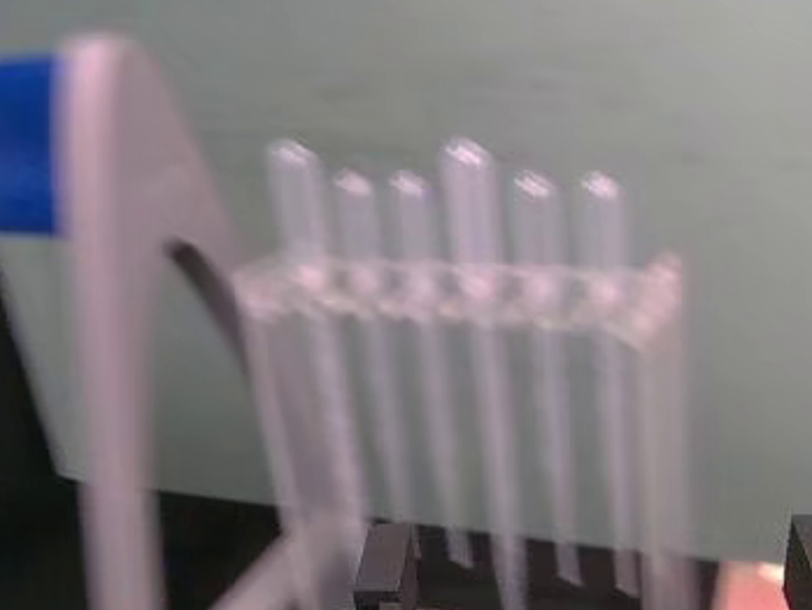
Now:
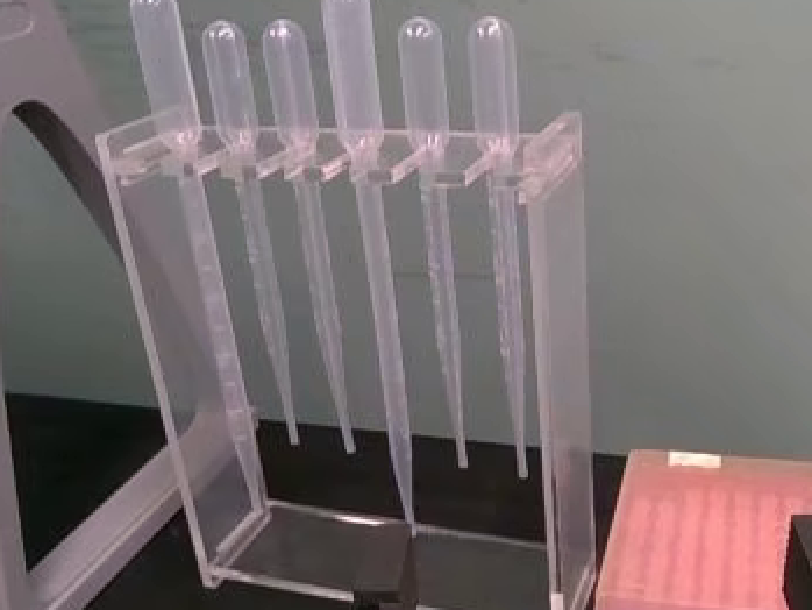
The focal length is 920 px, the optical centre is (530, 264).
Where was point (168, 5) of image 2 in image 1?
[306, 163]
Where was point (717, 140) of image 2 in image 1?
[799, 239]
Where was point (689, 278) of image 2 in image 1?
[774, 372]
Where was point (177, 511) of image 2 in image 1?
out of view
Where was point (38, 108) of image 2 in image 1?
[184, 246]
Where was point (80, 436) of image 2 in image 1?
[198, 533]
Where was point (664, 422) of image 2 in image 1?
[751, 515]
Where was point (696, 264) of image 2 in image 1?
[781, 359]
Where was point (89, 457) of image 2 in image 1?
[208, 554]
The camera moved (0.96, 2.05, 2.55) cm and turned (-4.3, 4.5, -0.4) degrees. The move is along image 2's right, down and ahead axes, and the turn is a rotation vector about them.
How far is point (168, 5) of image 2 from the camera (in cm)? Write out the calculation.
Same point in image 1: (306, 163)
Lens distortion: small
Without the rotation = (306, 163) rotated by (4.3, -4.5, 0.4) degrees = (226, 87)
Disparity in y = 87 - 5 = 82 px
Pixels from centre = 87 - 264 = -177 px
Depth = (focal length * move down - pixels from centre * move ahead) / disparity = (920 * 2.05 - (-177) * 2.55) / 82 = (1886 - (-451.35)) / 82 = 2337.35 / 82 = 28.5 cm
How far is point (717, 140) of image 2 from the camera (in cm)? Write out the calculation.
Same point in image 1: (799, 239)
Lens distortion: small
Without the rotation = (799, 239) rotated by (4.3, -4.5, 0.4) degrees = (724, 172)
Disparity in y = 172 - 140 = 32 px
Pixels from centre = 172 - 264 = -92 px
Depth = (focal length * move down - pixels from centre * move ahead) / disparity = (920 * 2.05 - (-92) * 2.55) / 32 = (1886 - (-234.6)) / 32 = 2120.6 / 32 = 66.3 cm
